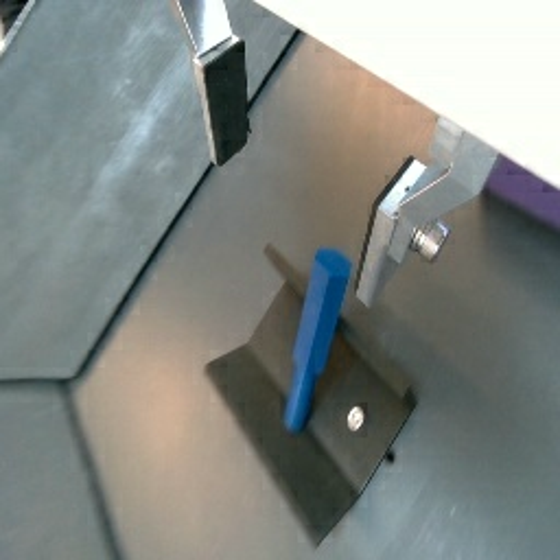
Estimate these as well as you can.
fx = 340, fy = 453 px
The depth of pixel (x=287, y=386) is 10.1 in.
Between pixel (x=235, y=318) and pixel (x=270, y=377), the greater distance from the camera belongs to pixel (x=235, y=318).
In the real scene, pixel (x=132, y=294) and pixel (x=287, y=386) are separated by 8.1 in, point to point.
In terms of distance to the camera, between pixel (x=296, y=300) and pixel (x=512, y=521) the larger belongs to pixel (x=296, y=300).
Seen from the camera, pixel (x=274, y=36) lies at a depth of 14.3 in.
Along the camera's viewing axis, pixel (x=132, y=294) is 14.6 in out.
